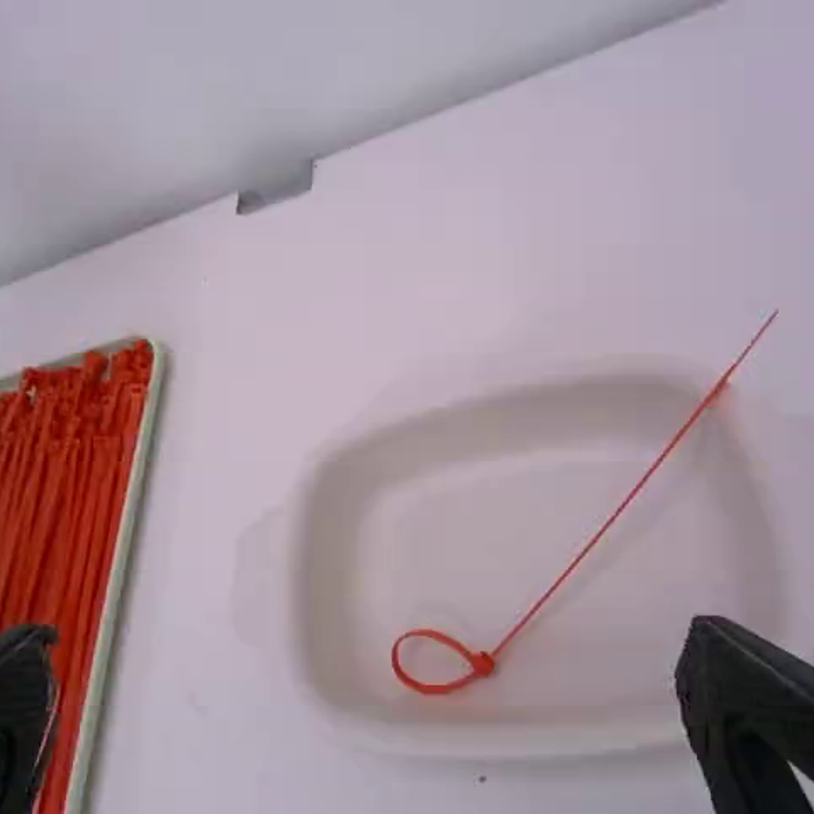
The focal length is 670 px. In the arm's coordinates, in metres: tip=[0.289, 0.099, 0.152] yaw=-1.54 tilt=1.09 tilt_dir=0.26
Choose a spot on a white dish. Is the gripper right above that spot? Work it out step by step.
White dish: pixel (568, 721)
Going straight down, the gripper lands at: (582, 773)
Error right in the picture ~ 0.001 m
Error up in the picture ~ 0.014 m
Picture right, in the arm's axes = (cos(yaw), sin(yaw)) = (cos(-1.54), sin(-1.54)) = (0.031, -1.000)
Picture up, in the arm's axes = (-sin(yaw), cos(yaw)) = (1.000, 0.031)
Move = error right * picture right + error up * picture up = 0.001 * (0.031, -1.000) + 0.014 * (1.000, 0.031) = (0.014, -0.001) m
Goal = tip + move = (0.289, 0.099) + (0.014, -0.001) = (0.303, 0.098) m
Length of the move = sqrt(0.014**2 + (-0.001)**2) = 0.014 m
Lined up (within 0.02 m)? 0.014 < 0.02, so yes
